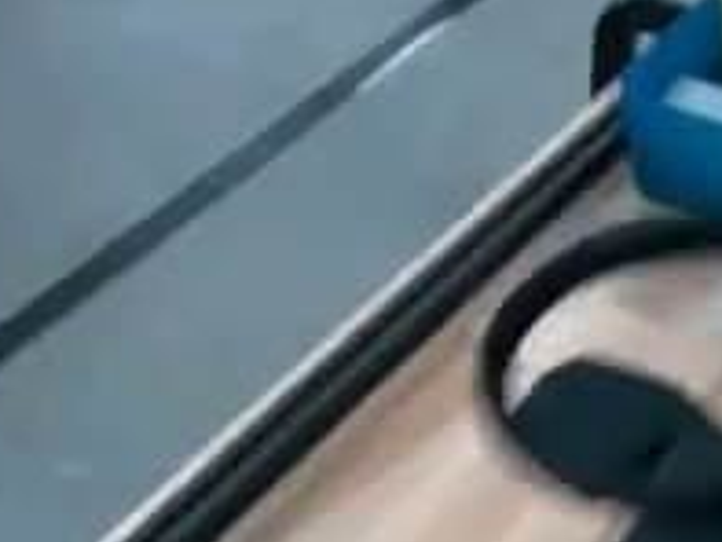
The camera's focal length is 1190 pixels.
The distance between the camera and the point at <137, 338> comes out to 6.0 feet.
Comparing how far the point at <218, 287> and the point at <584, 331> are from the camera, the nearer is the point at <584, 331>.
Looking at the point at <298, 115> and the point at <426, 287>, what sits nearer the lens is the point at <426, 287>.
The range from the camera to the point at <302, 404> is 1.7 feet.
